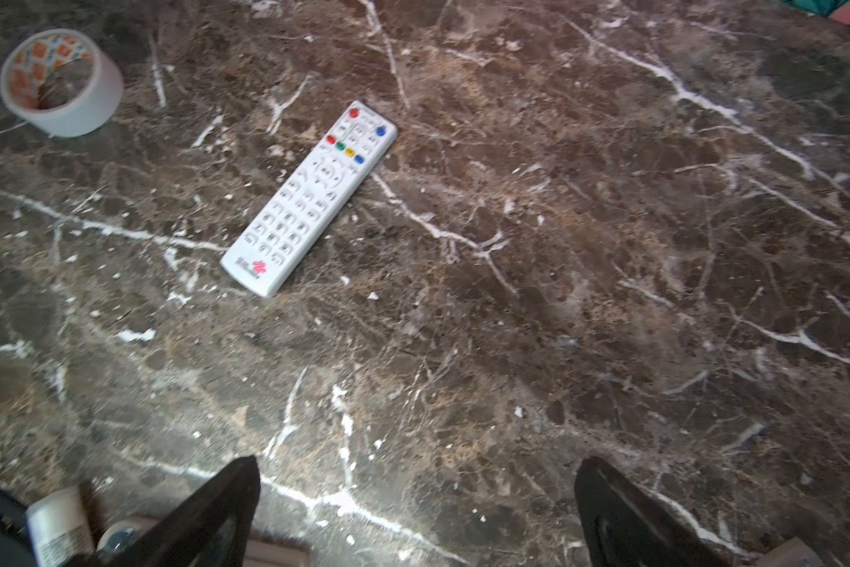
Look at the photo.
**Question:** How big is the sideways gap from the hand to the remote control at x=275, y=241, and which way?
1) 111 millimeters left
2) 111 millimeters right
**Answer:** 1) 111 millimeters left

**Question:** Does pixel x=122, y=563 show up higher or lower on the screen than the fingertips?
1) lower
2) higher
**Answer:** 1) lower

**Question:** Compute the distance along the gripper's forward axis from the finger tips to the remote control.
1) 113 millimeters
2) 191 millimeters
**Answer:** 2) 191 millimeters

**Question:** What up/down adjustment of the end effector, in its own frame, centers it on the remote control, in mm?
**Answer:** 6 millimeters up

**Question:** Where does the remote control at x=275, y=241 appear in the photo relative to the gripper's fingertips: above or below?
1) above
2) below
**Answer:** 1) above

